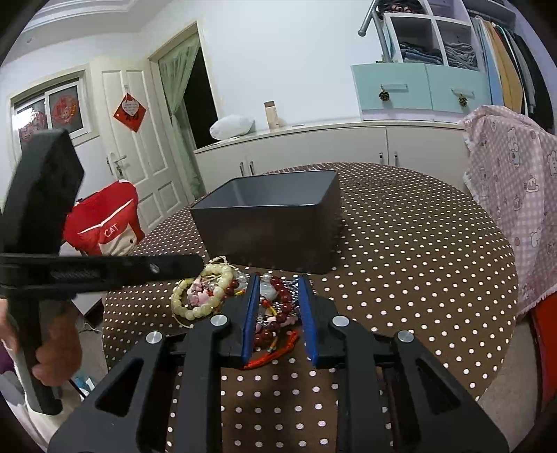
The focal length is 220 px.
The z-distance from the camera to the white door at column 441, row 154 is 0.713 m.
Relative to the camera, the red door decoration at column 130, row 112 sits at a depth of 1.437 m.
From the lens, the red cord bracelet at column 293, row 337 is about 0.135 m away.
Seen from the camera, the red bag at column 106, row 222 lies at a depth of 0.775 m.
